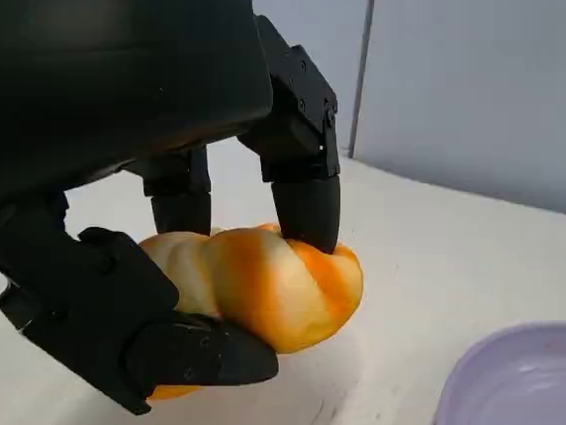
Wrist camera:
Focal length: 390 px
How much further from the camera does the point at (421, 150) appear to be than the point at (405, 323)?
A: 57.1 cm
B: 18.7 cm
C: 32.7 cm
B
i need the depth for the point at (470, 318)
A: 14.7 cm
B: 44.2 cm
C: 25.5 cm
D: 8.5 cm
C
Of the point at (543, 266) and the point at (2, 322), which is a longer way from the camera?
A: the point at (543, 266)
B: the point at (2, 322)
A
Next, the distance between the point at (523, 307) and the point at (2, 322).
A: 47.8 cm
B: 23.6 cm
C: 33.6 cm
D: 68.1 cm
C
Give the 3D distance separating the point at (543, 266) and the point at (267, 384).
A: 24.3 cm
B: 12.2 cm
A
